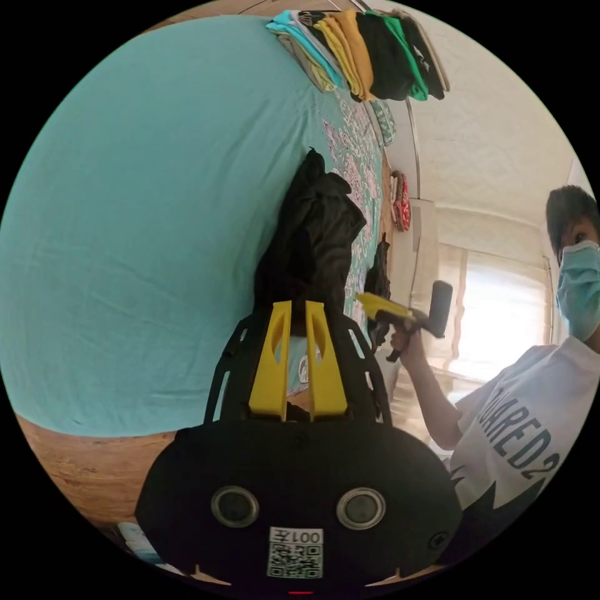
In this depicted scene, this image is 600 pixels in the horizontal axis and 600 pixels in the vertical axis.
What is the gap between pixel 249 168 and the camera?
0.17m

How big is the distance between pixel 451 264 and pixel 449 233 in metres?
0.40

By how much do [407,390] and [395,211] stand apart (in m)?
1.88

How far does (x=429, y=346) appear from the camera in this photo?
61.41 inches

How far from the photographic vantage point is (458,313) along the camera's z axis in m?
1.43

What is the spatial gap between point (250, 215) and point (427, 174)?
87.77 inches

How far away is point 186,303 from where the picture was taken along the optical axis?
138mm

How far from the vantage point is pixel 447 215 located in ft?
5.13

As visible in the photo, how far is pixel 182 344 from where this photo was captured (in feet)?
0.45

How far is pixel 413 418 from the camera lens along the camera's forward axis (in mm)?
1444

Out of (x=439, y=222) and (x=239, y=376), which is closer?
(x=239, y=376)

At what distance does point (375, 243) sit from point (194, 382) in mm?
1006

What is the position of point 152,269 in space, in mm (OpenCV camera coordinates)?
(-121, -29, 108)

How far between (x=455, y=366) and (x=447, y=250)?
4.213ft

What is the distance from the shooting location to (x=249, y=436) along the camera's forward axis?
0.153 feet

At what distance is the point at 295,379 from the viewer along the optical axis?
30.0 centimetres

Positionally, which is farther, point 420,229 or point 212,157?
point 420,229

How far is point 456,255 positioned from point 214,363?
2339 mm

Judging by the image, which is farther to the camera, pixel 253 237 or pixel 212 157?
pixel 253 237

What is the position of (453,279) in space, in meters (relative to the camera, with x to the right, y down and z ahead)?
(1.638, -0.291, 1.494)

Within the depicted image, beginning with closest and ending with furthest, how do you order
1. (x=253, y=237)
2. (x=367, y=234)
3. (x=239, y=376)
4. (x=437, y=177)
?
(x=239, y=376), (x=253, y=237), (x=367, y=234), (x=437, y=177)

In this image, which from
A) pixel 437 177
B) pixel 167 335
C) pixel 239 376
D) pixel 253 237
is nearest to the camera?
pixel 239 376

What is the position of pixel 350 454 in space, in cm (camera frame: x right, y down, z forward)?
(1.5, 4.6, 4.2)
